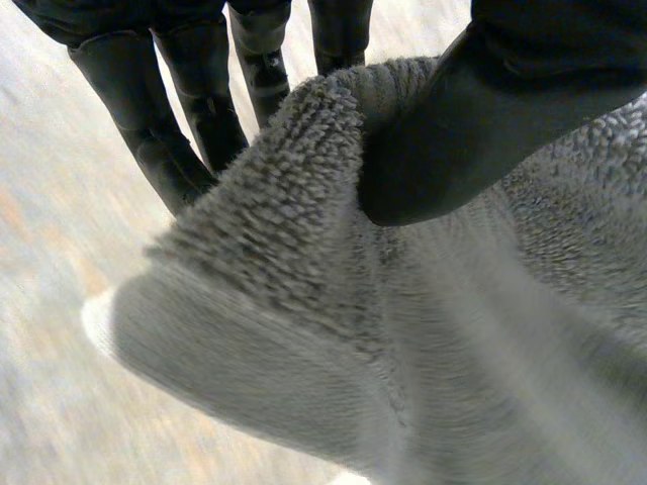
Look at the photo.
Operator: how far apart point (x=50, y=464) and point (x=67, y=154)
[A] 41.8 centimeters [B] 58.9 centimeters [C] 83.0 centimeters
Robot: A
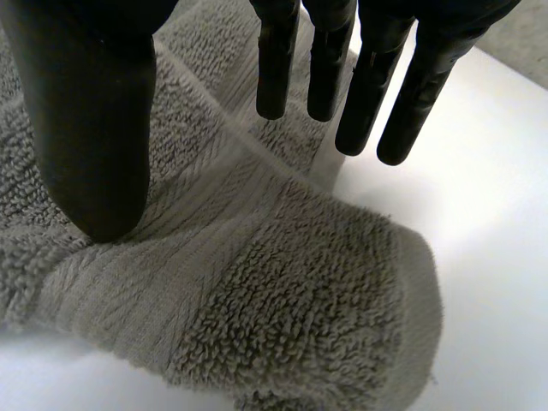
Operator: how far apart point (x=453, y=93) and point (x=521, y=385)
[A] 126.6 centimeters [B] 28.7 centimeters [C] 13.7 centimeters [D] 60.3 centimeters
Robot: B
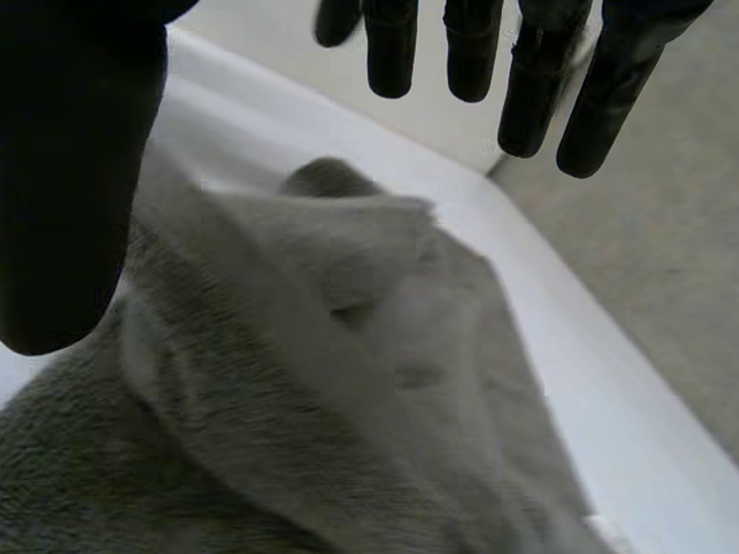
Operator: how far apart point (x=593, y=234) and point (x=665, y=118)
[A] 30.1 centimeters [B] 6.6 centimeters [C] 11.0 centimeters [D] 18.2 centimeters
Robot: D
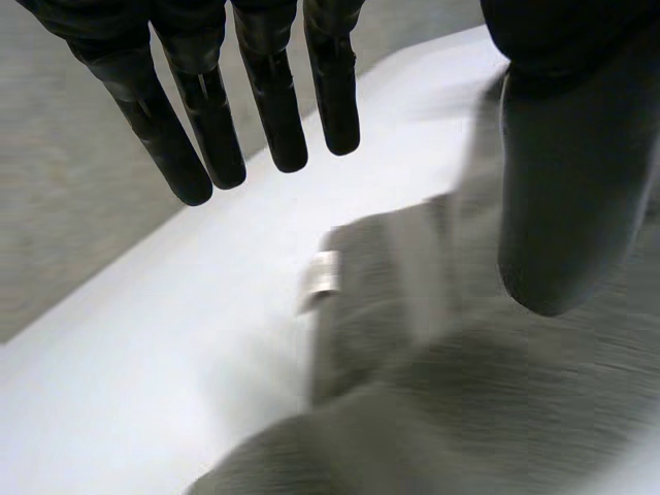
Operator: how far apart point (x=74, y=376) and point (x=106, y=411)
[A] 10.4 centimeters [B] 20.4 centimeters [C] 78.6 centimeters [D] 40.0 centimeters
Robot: A
